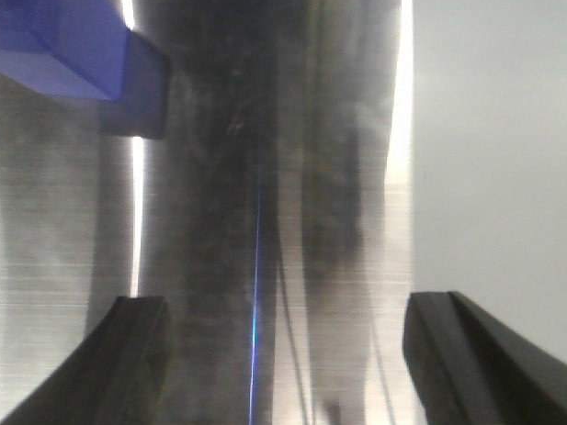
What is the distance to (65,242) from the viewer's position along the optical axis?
251 mm

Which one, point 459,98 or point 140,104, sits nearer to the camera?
point 140,104

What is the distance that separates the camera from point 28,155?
0.253 metres

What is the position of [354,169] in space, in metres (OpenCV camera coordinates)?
(0.039, -0.024, 0.253)

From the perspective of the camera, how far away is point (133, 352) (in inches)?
3.53

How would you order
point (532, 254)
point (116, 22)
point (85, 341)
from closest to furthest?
point (85, 341) < point (116, 22) < point (532, 254)

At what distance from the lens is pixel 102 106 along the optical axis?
25.5 centimetres

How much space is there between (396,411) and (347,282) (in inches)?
2.85

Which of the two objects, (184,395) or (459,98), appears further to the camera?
(459,98)

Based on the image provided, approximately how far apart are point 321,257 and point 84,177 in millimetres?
137

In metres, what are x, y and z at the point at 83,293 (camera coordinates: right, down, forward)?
(-0.108, 0.043, 0.249)

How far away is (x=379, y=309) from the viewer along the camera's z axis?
0.817 feet

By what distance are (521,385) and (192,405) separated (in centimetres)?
20.7

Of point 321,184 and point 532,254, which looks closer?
point 321,184

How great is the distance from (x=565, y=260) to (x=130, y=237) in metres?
0.941

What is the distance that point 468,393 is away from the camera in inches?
3.14

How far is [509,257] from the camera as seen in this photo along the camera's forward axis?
92.2 centimetres

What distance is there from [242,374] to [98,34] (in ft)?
0.622

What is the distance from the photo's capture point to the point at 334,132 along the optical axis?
9.98 inches

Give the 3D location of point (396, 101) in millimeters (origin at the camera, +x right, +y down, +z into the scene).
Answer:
(64, -63, 256)

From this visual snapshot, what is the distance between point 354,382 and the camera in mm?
247

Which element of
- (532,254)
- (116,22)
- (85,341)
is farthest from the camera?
(532,254)

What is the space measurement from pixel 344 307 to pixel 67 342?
0.149 m
